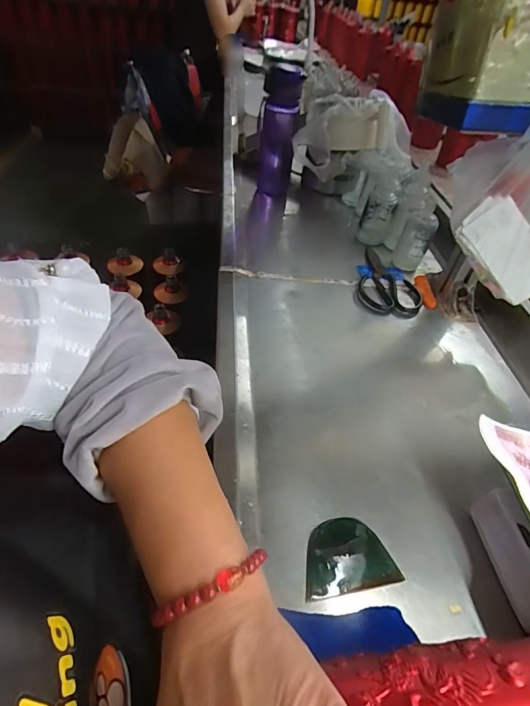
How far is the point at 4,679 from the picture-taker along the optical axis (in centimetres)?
16.3

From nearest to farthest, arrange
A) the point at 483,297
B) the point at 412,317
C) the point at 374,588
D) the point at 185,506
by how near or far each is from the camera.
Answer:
1. the point at 185,506
2. the point at 374,588
3. the point at 483,297
4. the point at 412,317

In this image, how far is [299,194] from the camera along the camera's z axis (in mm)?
942

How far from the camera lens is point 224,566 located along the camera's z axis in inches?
8.18

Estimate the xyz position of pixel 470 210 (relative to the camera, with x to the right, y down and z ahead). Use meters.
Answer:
(0.272, -0.190, 0.530)

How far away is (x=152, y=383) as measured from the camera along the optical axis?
250 mm

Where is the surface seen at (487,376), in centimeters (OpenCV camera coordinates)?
(34.1, 3.6, 61.2)

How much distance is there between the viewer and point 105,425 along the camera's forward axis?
0.23 metres

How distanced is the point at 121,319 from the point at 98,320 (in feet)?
0.06

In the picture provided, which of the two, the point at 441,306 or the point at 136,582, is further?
the point at 441,306

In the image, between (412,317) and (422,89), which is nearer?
(422,89)

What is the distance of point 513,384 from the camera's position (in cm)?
59.0

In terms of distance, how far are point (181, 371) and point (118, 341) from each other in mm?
46

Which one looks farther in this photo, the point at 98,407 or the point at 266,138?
the point at 266,138

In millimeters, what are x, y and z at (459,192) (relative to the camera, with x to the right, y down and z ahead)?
(254, -211, 523)

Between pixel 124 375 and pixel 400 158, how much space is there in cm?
77.8

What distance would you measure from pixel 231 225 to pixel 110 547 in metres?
0.57

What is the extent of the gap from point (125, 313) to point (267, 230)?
591 millimetres

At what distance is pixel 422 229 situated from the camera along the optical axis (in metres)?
0.70

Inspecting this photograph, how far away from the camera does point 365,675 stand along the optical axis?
204 mm

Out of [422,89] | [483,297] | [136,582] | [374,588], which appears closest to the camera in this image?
[374,588]

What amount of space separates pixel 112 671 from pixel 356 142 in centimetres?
90.0

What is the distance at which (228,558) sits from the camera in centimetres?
21.0
